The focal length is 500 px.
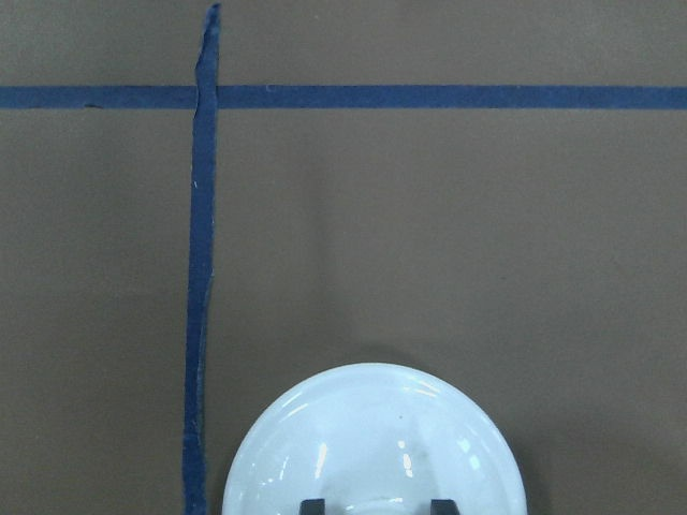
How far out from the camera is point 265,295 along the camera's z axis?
0.642 ft

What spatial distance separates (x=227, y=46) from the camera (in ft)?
0.67

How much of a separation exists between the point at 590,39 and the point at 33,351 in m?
0.26

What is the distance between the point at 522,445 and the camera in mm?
190

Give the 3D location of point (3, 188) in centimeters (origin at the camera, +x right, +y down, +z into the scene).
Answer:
(-13.7, -2.9, 20.0)

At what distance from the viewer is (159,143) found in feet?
0.66

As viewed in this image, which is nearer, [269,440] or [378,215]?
[269,440]

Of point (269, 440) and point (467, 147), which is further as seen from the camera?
point (467, 147)

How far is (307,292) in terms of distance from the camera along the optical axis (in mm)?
196

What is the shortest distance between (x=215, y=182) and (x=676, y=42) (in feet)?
0.64

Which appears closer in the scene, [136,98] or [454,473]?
[454,473]

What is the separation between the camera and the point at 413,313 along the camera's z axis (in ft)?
0.64

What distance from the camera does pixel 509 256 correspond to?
0.643ft

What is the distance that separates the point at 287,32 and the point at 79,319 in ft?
0.47

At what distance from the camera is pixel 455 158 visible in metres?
0.20

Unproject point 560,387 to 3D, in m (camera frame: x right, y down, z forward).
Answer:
(0.083, 0.049, 0.192)

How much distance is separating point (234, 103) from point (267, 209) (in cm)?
4.6

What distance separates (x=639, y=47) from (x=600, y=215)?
0.236 feet

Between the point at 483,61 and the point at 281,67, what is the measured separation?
3.23 inches

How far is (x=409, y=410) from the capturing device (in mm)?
181

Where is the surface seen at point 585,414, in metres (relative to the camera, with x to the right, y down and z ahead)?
(0.092, 0.059, 0.191)
